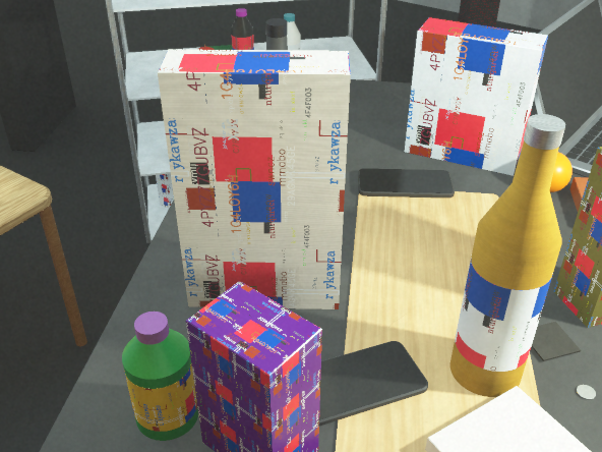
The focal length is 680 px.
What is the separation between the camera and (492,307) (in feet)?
2.115

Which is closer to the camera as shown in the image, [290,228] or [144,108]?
[290,228]

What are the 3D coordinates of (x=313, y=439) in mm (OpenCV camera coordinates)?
(12, 201, 640)

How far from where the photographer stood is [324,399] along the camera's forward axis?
0.699 metres

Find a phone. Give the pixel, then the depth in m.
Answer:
[367,381], 0.719 m

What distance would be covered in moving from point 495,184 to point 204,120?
541 mm

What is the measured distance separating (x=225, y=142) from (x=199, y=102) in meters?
0.049

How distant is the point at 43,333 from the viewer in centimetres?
176.7

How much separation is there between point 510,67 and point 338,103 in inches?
16.62

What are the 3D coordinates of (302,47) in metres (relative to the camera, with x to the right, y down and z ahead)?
(0.004, -0.544, 2.078)

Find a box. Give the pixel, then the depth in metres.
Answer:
(256, 385), 0.541 metres

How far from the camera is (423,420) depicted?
68.8cm

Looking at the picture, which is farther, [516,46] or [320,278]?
[516,46]

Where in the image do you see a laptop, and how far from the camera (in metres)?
(596, 98), 1.196 metres

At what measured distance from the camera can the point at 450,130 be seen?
1.064 m

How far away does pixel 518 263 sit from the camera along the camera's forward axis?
606 mm

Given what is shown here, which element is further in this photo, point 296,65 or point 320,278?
point 320,278

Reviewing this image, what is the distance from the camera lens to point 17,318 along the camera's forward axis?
1812 millimetres

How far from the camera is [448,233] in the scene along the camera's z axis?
3.084ft

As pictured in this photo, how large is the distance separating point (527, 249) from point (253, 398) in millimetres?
270
